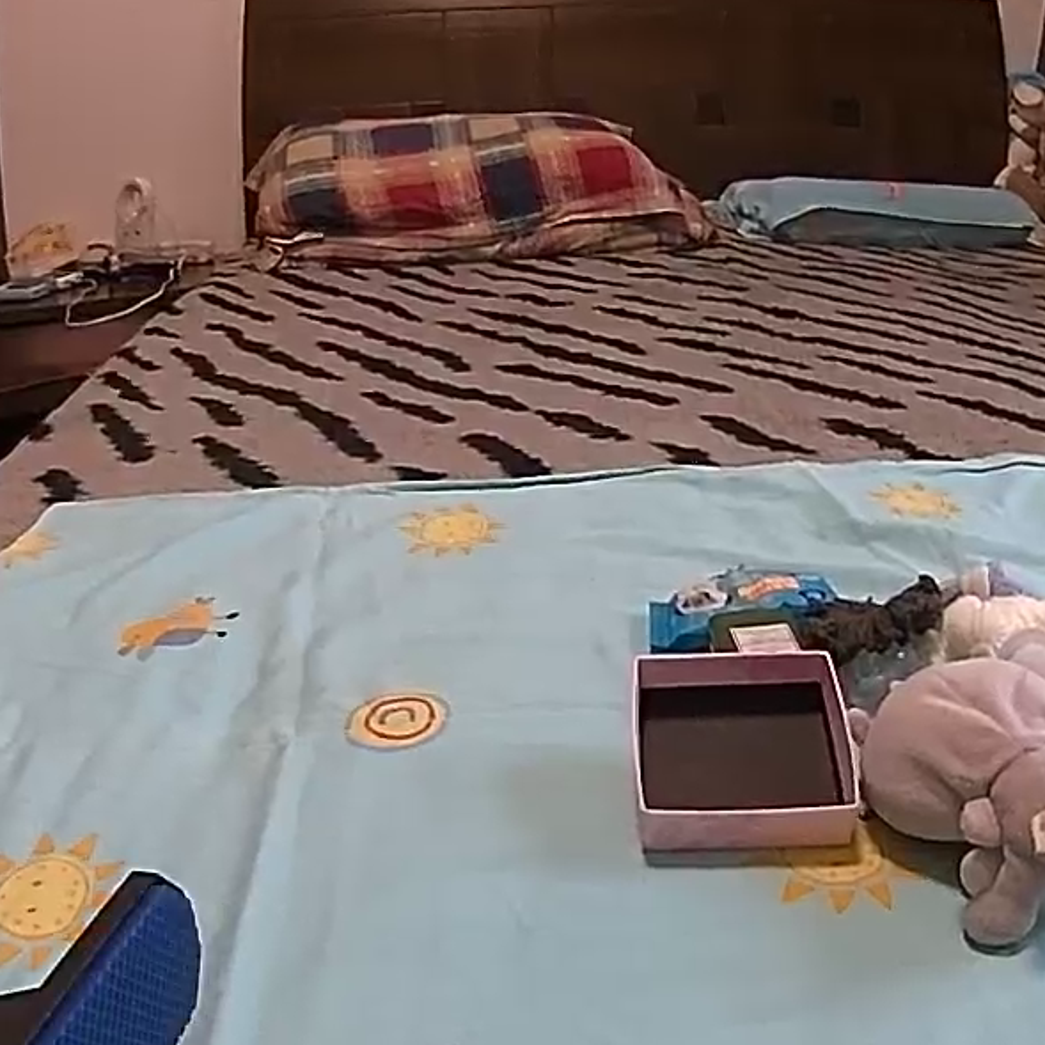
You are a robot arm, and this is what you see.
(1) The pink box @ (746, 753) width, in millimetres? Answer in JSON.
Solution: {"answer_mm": 81}
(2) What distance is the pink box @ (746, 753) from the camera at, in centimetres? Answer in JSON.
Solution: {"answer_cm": 39.9}
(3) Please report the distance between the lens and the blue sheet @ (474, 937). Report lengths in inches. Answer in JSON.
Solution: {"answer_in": 13.2}
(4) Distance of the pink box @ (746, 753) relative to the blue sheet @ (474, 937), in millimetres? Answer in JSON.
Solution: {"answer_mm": 122}
